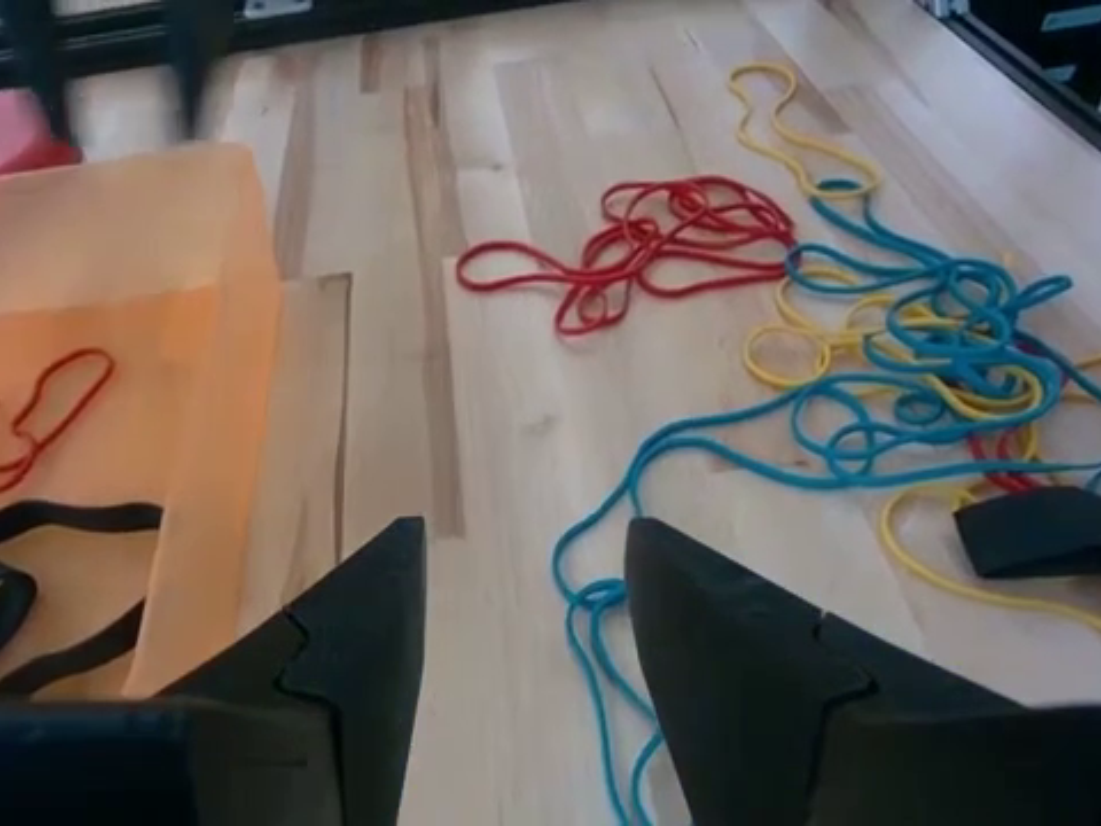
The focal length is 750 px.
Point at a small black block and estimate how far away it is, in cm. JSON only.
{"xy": [1047, 531], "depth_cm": 20.8}
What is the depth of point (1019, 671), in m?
0.20
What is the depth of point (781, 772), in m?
0.07
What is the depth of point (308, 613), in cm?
7.4
